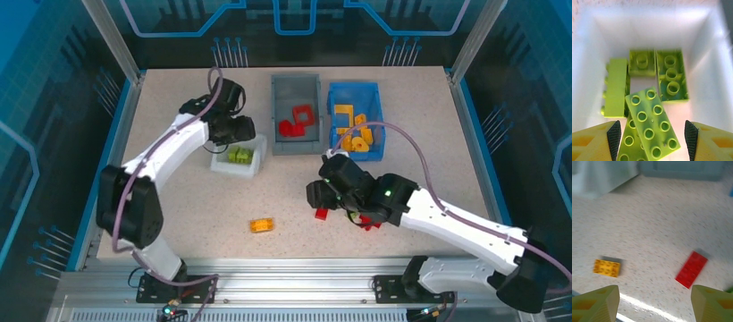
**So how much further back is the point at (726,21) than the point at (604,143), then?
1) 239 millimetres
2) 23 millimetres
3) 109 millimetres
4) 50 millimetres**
3)

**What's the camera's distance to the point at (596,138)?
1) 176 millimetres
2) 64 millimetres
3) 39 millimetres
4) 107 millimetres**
2)

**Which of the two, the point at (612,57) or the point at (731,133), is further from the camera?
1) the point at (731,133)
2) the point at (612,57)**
2)

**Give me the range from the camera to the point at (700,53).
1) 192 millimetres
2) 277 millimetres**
1)

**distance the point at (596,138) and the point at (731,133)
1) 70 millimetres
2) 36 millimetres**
1)

